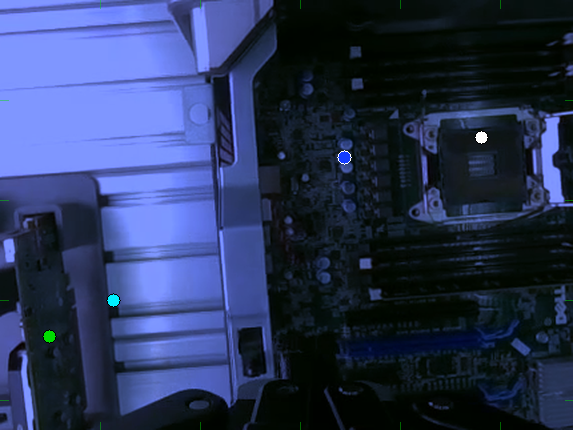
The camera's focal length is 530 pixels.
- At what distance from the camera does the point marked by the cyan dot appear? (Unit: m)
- Looks like 0.372 metres.
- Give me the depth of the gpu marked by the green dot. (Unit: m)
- Estimated at 0.311 metres.
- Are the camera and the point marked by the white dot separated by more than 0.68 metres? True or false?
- false
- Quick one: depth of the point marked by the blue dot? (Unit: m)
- Somewhere near 0.352 metres.
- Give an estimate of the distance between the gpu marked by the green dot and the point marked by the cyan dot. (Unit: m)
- Around 0.065 metres, point to point.
